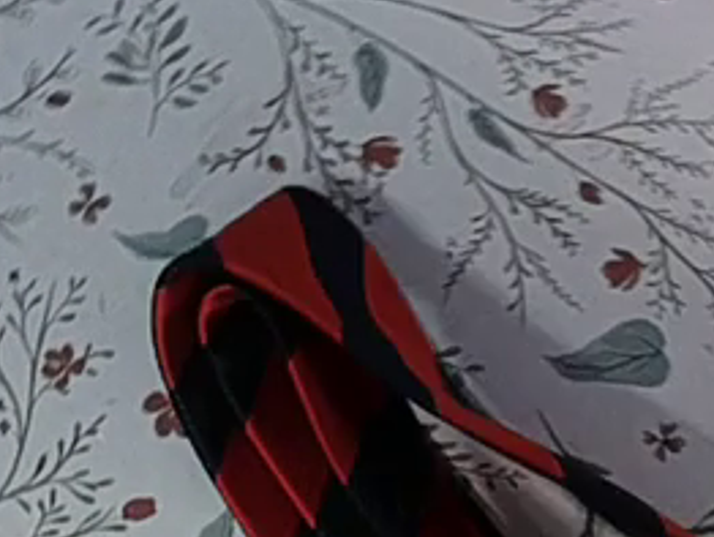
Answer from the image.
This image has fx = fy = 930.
* **the spot at <696, 497> distance from viewpoint:** 0.24 m
* **the spot at <480, 36> depth (from camera):** 0.28 m
* **camera depth of the spot at <491, 145>:** 0.27 m
* **the spot at <560, 344> depth:** 0.25 m
* **Euclidean the spot at <480, 36>–the spot at <709, 323>:** 0.11 m
* **the spot at <540, 208> depth value:** 0.26 m
